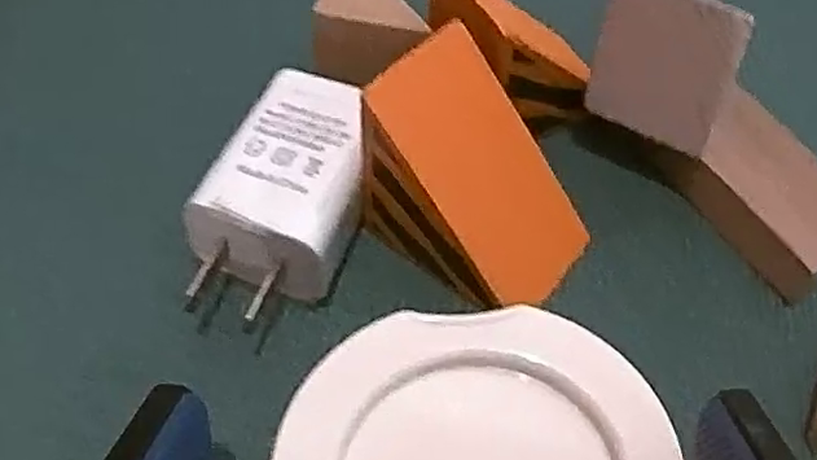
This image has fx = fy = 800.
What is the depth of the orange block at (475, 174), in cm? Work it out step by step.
Actual size ≈ 3.7 cm
Endpoints: (377, 233), (532, 140)
Size in the image = √((532 - 377)² + (233 - 140)²) = 181 px
Depth = focal length · actual size / size in the image = 800 · 3.7 / 181 = 16.4 cm
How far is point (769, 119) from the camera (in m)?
0.183
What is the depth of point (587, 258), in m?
0.172
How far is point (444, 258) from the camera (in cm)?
16.0
